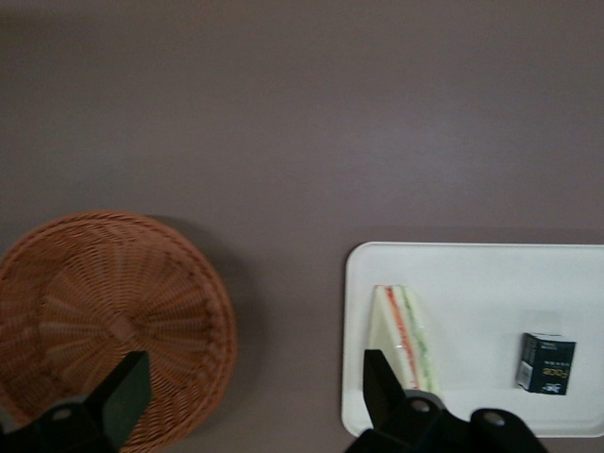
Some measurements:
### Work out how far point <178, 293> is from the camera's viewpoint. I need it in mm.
455 millimetres

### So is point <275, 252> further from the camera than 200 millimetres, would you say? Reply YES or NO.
YES

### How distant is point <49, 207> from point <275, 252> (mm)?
287 millimetres

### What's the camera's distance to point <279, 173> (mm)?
459 millimetres

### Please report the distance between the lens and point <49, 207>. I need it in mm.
454 millimetres

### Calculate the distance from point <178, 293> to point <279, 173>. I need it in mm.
196 millimetres

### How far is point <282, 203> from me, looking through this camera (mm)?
463 millimetres

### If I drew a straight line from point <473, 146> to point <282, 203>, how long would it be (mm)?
253 millimetres

